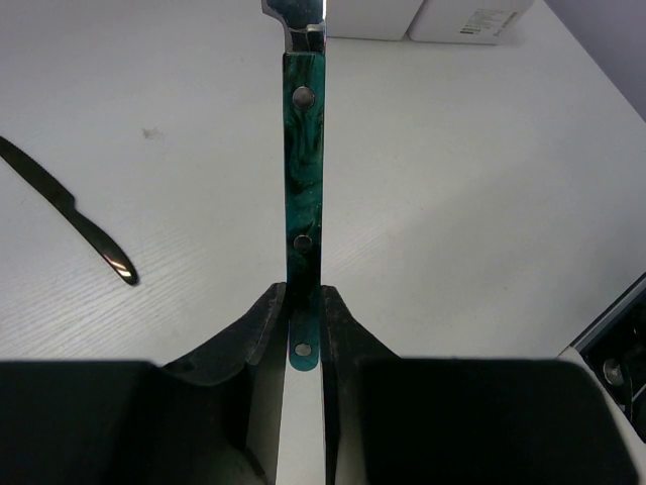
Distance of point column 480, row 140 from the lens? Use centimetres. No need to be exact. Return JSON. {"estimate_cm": 49}
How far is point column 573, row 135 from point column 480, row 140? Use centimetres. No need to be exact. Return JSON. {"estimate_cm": 15}
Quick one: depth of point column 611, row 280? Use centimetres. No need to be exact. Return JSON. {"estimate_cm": 48}
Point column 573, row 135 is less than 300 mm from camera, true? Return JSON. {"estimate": false}
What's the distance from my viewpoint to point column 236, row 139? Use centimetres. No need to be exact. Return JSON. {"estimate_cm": 42}
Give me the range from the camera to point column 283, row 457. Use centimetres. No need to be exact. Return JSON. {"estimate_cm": 35}
